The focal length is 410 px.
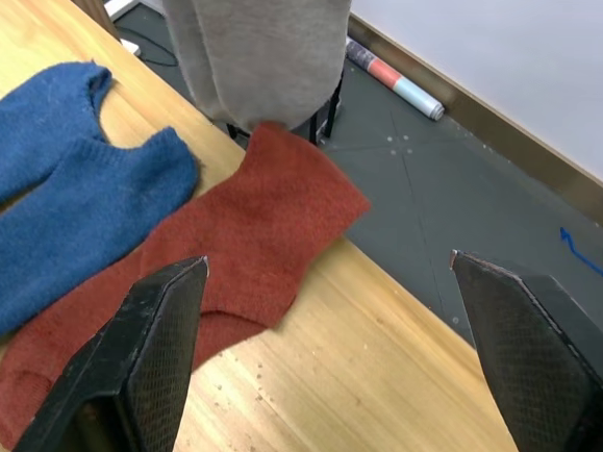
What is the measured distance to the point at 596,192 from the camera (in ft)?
3.060

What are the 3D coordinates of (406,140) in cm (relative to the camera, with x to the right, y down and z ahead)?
(27.8, -22.7, 107.9)

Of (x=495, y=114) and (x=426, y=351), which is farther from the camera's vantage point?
(x=495, y=114)

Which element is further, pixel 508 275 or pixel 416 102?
pixel 416 102

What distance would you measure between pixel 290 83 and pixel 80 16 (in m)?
0.231

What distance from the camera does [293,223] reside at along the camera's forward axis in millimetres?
244

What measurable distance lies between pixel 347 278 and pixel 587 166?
922 millimetres

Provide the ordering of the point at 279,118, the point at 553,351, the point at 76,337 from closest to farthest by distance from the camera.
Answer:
the point at 553,351 → the point at 76,337 → the point at 279,118

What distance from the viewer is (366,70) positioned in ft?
3.846

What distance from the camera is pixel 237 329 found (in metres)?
0.232

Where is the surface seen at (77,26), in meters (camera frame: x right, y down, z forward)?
(-0.188, -0.168, 0.335)

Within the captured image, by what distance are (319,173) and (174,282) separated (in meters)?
0.175

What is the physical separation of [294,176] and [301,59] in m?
0.066

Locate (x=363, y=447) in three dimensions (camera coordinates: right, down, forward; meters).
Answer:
(0.032, 0.115, 0.212)

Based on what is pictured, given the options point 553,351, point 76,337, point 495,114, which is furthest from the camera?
point 495,114

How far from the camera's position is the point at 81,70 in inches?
11.91

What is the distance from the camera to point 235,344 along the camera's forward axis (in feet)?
0.757

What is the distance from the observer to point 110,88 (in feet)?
0.999

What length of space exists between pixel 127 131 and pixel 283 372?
0.196 m

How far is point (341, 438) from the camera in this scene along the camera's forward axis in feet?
0.699

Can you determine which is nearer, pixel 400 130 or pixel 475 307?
pixel 475 307

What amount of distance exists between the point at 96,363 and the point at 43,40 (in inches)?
14.43

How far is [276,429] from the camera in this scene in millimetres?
213
